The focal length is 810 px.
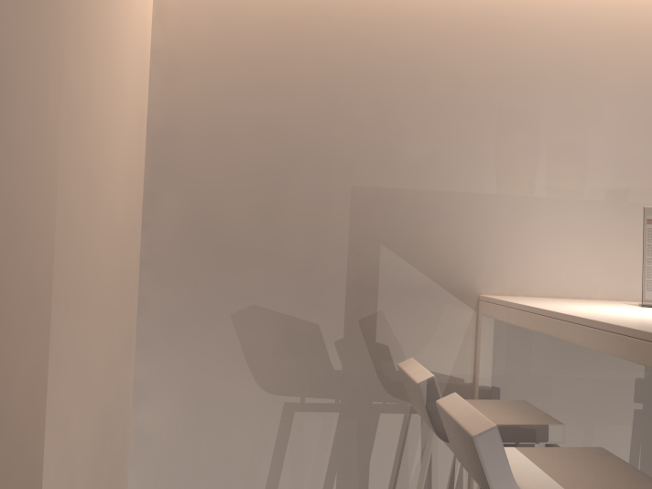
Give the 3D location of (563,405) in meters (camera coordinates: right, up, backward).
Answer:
(0.87, -0.59, -2.93)

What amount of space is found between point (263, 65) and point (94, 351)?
3.93 ft

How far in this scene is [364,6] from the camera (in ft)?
9.52

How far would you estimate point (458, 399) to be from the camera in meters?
1.94

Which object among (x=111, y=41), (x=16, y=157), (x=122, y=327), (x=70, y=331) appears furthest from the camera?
(x=122, y=327)

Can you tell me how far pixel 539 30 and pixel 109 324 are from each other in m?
1.82

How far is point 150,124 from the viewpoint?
2857mm

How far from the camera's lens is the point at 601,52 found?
116 inches

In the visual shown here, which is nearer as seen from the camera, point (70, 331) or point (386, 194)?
point (70, 331)

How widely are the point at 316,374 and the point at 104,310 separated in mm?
855

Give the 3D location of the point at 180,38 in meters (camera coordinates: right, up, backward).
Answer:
(-0.50, 0.71, -2.87)

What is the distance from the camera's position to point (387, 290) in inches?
114

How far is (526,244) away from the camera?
293 cm

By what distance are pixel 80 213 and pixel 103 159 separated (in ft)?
0.91

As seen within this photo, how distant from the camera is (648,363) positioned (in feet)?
5.07

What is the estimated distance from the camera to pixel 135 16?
2554mm

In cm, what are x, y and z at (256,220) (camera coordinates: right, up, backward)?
(-24, 8, -288)

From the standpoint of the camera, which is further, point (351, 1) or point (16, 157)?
point (351, 1)

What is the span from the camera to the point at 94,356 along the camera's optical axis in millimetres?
2222

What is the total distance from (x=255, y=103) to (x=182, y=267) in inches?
24.7

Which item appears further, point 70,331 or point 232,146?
point 232,146

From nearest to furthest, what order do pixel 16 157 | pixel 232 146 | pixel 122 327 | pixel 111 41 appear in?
pixel 16 157
pixel 111 41
pixel 122 327
pixel 232 146

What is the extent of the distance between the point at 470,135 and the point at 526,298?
24.6 inches
